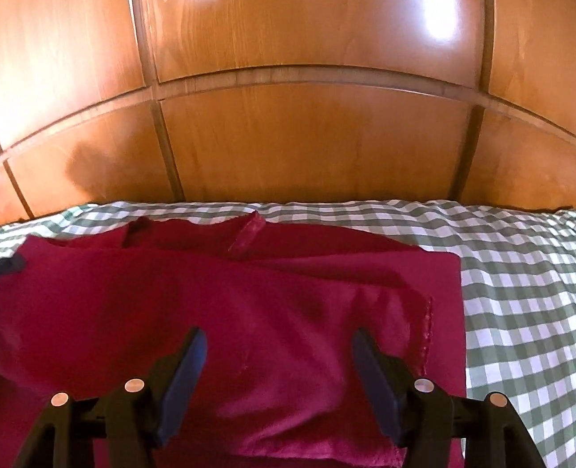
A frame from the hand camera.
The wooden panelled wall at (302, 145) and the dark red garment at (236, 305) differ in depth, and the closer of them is the dark red garment.
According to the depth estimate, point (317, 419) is 11.1 centimetres from the camera.
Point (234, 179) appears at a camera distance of 36.0 centimetres.
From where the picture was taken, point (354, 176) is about 34.8 centimetres away.
